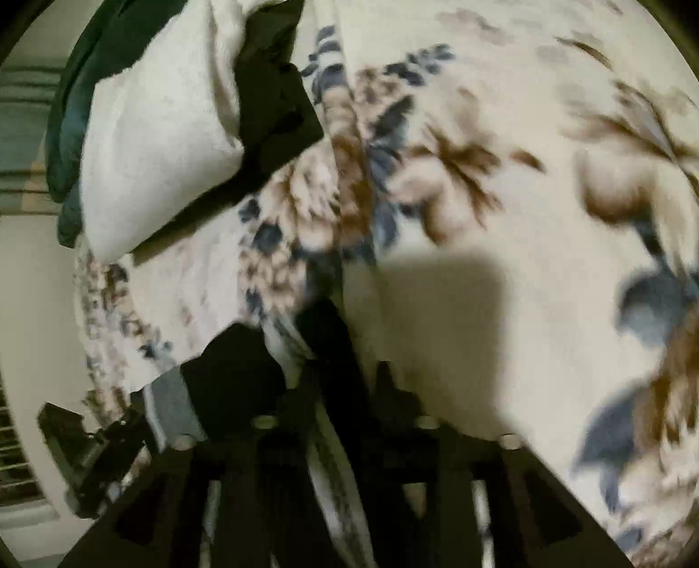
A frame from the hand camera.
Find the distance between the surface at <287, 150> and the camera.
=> In camera coordinates, the surface at <287, 150> has a depth of 167 millimeters.
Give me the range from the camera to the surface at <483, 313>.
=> Looking through the camera, the surface at <483, 313> is about 118 millimeters away.
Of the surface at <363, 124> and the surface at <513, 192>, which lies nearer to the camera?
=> Between the surface at <363, 124> and the surface at <513, 192>, the lens is nearest to the surface at <513, 192>.
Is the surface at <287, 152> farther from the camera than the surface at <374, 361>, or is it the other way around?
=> Comparing the surface at <287, 152> with the surface at <374, 361>, the object at greater depth is the surface at <287, 152>.
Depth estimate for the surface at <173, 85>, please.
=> Looking through the camera, the surface at <173, 85> is about 124 millimeters away.
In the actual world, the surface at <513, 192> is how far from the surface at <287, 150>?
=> Taking depth into account, the surface at <513, 192> and the surface at <287, 150> are 137 millimeters apart.
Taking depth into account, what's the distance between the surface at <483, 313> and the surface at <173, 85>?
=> The segment joining the surface at <483, 313> and the surface at <173, 85> has a length of 232 millimeters.
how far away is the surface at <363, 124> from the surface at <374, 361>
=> In the real scene, the surface at <374, 361> and the surface at <363, 124> are separated by 134 millimeters, point to point.
